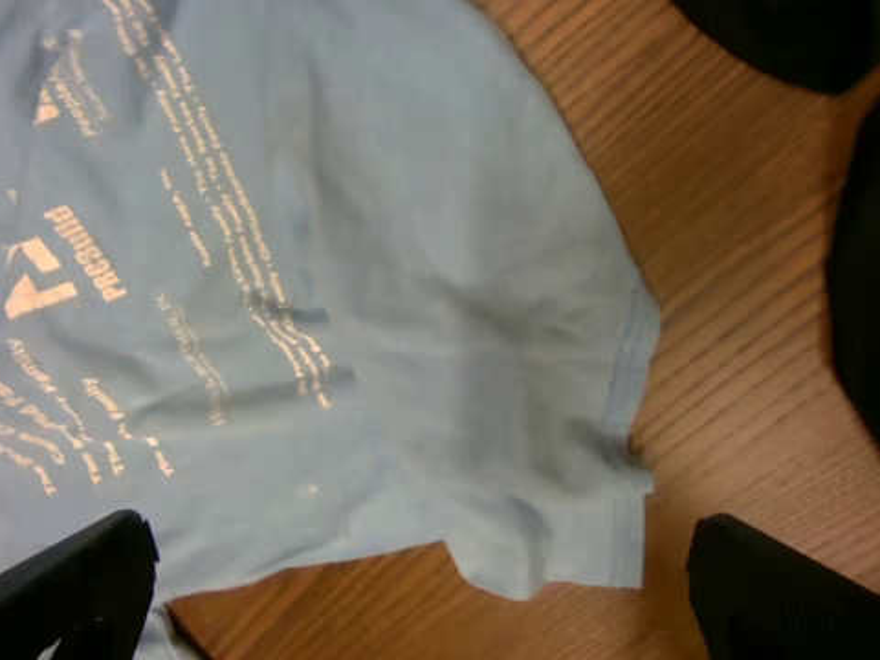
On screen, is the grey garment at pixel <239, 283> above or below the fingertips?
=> Above.
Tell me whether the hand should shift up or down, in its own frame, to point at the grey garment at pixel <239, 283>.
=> Down.
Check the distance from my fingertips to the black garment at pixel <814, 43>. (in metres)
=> 0.255 meters.
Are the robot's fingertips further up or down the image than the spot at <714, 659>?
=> Up.
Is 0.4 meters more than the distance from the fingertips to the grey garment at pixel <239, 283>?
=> Yes.
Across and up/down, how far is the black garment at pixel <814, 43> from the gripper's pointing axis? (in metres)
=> Right 0.155 meters / up 0.077 meters.
